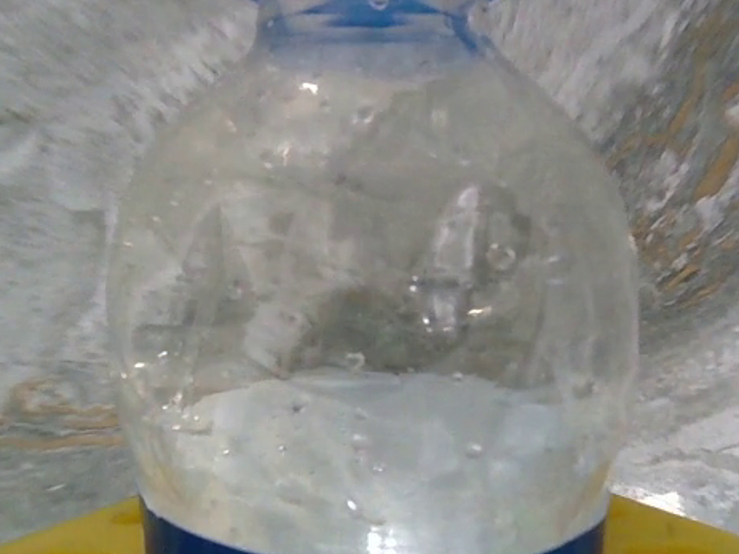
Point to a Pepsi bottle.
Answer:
(369, 296)

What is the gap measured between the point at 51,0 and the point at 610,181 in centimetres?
11.8

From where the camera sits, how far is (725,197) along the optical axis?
0.389 ft

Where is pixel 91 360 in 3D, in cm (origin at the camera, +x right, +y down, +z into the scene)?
(-6.0, 1.8, 13.4)

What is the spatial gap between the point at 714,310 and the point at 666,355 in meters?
0.012

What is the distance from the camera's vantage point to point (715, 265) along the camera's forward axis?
12.0cm

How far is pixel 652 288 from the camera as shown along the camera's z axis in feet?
0.398

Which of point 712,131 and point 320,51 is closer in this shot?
point 320,51

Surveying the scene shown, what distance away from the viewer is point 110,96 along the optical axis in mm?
128

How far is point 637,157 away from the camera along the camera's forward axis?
0.391 ft

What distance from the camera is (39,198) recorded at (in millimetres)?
132

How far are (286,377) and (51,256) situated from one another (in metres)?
0.093

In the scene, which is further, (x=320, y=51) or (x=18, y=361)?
(x=18, y=361)

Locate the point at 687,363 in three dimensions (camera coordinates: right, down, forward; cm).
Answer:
(6.2, 1.7, 12.2)

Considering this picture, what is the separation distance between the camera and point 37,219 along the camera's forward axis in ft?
0.433

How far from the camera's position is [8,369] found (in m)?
0.136

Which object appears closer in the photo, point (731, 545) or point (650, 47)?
point (731, 545)

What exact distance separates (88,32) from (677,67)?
0.117 metres
